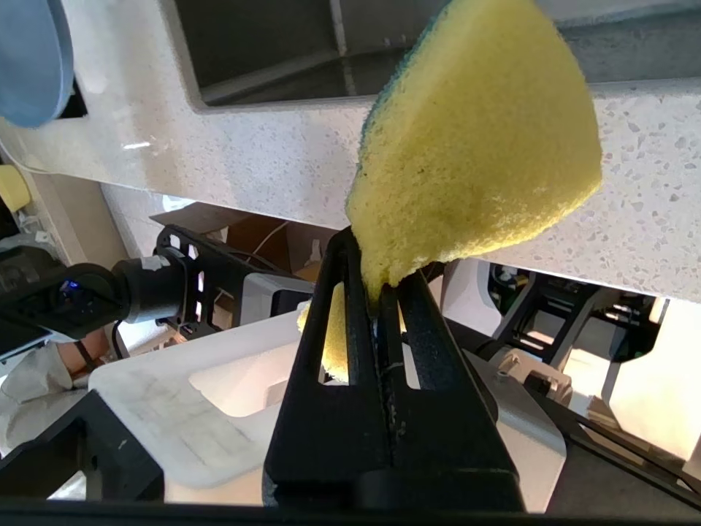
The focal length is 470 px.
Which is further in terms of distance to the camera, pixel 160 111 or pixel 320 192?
pixel 160 111

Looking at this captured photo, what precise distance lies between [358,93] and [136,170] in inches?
16.18

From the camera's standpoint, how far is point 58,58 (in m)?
0.417

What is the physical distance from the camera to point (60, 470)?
0.921 ft

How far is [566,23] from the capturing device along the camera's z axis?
388 mm

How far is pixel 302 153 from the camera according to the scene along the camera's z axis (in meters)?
0.377

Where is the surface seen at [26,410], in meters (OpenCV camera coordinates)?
(-0.822, 0.374, 1.142)

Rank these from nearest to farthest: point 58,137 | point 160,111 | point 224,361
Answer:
point 224,361 → point 160,111 → point 58,137

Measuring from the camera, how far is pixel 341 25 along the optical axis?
562 millimetres

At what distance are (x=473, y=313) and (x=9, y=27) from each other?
1.040 metres

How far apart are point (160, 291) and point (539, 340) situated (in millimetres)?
731

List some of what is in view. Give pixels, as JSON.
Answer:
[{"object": "sponge", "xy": [473, 147]}]

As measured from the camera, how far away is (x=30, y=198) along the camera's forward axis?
1156 mm

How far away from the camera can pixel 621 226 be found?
240 millimetres

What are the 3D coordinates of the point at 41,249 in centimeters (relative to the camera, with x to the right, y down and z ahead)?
(-83.9, -3.6, 123.1)

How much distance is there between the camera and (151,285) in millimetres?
598

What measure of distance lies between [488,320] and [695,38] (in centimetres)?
94.2

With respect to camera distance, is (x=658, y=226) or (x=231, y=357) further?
(x=231, y=357)
